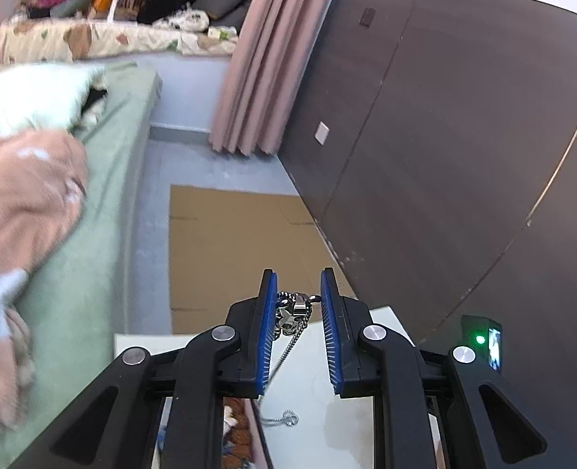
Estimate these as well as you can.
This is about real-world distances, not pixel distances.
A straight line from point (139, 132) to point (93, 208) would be 0.440 metres long.
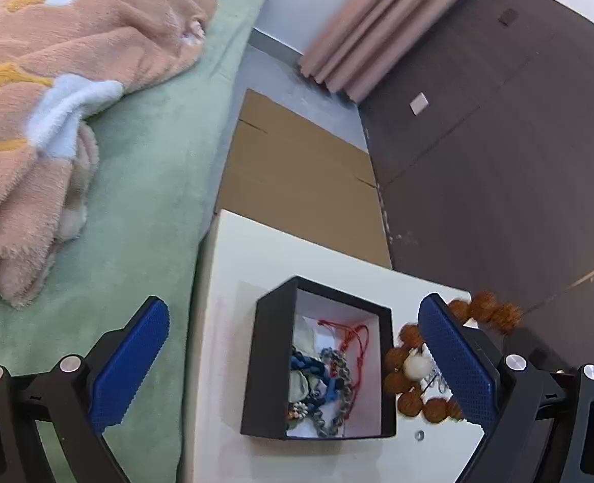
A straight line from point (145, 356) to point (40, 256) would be 0.136 metres long.
